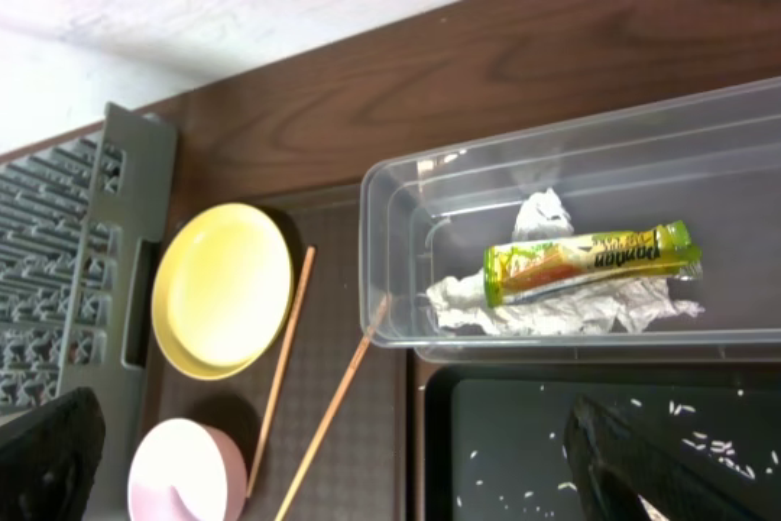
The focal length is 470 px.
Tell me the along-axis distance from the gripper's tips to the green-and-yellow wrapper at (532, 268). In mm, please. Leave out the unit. 233
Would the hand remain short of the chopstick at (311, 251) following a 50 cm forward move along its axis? Nope
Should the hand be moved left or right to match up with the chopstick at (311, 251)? left
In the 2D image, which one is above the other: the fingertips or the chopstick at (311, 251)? The chopstick at (311, 251)
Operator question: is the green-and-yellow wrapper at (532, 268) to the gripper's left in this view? Nope
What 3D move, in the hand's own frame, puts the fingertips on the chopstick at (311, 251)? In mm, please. 19 to the left, then 117 down, then 358 forward
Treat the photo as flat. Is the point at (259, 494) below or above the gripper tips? Below
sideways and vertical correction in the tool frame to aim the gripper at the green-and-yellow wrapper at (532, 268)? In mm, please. 145 to the right, then 75 down
